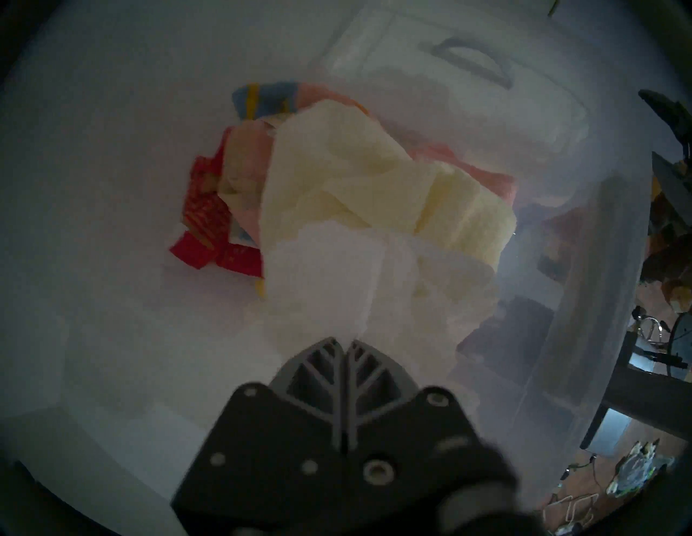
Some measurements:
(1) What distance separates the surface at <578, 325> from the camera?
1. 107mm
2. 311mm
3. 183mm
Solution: 2
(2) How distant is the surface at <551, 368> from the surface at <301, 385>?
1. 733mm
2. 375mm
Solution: 2
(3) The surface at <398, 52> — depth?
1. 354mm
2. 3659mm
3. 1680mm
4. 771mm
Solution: 1
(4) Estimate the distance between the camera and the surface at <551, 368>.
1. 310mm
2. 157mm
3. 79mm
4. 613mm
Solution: 1
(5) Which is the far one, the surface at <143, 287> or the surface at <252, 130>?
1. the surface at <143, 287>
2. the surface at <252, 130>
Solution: 1
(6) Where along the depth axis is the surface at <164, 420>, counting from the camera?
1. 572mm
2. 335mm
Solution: 2
